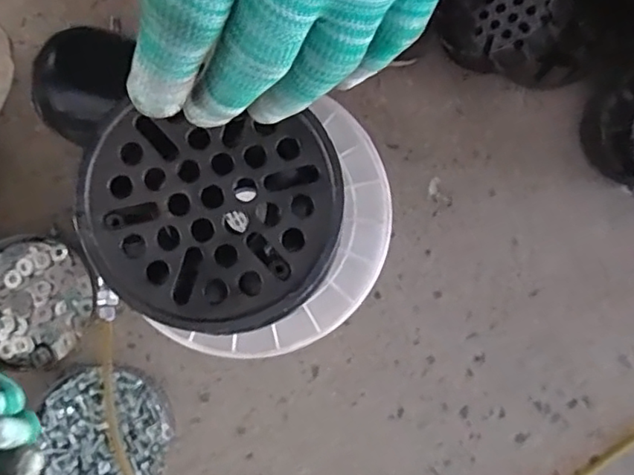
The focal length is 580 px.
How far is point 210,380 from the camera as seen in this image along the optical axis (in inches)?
23.20

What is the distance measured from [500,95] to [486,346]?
0.27m

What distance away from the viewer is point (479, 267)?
2.044 ft

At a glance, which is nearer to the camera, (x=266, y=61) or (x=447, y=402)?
(x=266, y=61)

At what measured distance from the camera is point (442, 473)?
593mm

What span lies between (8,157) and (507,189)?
539mm

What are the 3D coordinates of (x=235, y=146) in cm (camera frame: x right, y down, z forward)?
(-4.3, -4.8, 30.0)

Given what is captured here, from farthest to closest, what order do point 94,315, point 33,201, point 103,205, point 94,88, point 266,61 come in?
point 33,201
point 94,315
point 94,88
point 103,205
point 266,61

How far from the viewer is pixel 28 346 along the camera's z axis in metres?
0.56

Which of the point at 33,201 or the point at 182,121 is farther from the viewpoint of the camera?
the point at 33,201

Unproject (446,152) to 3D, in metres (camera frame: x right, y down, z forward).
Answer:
(0.139, -0.094, 0.637)

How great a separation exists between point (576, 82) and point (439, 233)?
0.21m

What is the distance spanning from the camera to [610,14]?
582 mm

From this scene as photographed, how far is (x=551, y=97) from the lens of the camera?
63.7 centimetres

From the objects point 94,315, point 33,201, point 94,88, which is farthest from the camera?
point 33,201

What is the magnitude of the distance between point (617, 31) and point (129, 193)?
1.716 feet

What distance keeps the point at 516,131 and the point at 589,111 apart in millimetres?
74

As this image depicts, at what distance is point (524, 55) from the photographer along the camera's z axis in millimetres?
591

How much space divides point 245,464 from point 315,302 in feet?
0.88

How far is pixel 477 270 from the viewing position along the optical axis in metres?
0.62

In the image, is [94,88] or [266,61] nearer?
[266,61]

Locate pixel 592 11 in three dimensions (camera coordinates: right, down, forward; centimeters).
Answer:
(26.9, -22.3, 58.0)

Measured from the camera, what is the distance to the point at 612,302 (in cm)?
62.2
